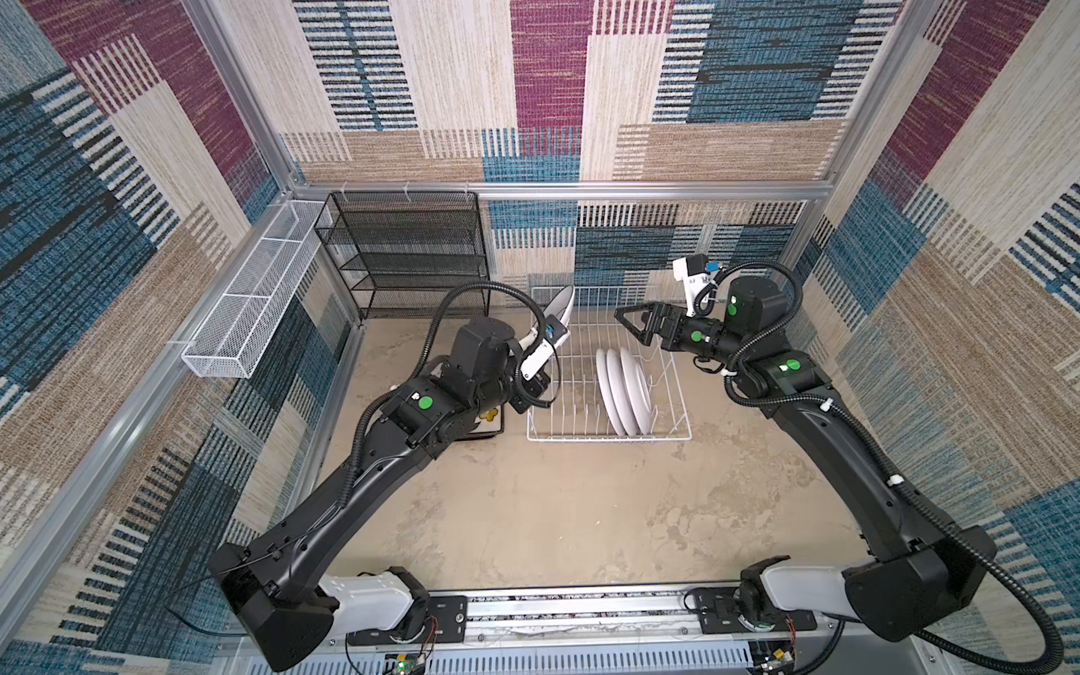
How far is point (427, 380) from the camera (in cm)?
51.9
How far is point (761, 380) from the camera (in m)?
0.521
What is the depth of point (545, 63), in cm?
77.2
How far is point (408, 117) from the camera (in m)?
0.846
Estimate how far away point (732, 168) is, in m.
0.949
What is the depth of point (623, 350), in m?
0.922
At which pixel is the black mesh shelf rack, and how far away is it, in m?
(402, 254), 1.117 m
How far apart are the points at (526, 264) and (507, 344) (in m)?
0.692
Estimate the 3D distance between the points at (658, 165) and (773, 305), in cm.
55.5
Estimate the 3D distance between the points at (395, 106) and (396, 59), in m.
0.082
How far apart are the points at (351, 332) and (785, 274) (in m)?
1.116
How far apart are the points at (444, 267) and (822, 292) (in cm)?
94.6
